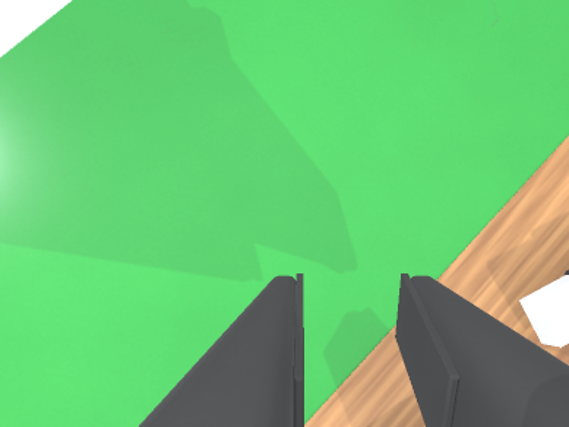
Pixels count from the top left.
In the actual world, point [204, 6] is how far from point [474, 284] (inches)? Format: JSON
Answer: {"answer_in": 4.0}
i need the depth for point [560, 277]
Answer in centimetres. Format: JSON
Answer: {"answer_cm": 10.4}
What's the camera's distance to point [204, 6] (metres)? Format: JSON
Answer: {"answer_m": 0.114}
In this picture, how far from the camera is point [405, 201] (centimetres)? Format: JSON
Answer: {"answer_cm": 10.6}
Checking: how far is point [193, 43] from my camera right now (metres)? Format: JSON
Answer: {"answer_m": 0.112}
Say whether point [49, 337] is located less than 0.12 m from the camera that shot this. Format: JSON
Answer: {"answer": true}
